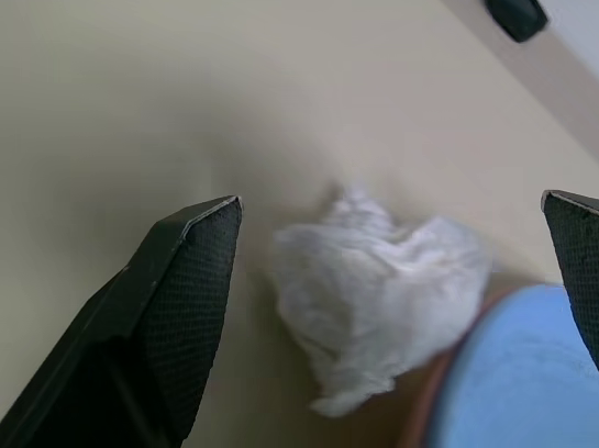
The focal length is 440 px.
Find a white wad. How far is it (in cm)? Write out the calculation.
Pixel: (331, 267)
Opposite edges: (329, 211), (420, 365)
Apparent size = sqrt((420 - 329)^2 + (365 - 211)^2) = 179 px
Physical size ≈ 5.4 cm
Depth = focal length * physical size / apparent size = 440 * 5.4 / 179 = 13.3 cm
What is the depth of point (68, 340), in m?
0.057
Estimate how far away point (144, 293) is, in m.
0.061
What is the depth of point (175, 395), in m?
0.066
